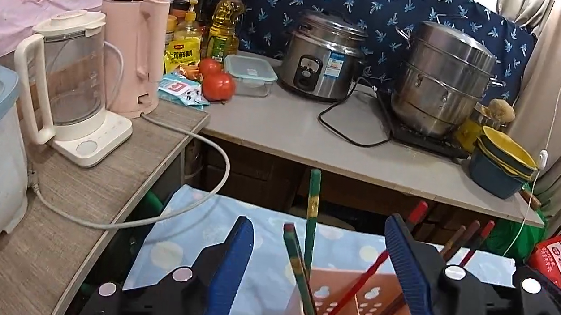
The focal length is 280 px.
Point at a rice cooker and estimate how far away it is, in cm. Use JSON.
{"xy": [322, 58], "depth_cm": 78.0}
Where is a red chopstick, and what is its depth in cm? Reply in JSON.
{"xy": [362, 280], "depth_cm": 24.5}
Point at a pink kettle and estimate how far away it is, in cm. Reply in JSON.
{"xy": [136, 54], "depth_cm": 40.3}
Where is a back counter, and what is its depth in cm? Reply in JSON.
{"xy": [317, 134], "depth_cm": 69.5}
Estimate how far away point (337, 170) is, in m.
0.604
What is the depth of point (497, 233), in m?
0.830
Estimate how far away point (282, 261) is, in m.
0.395
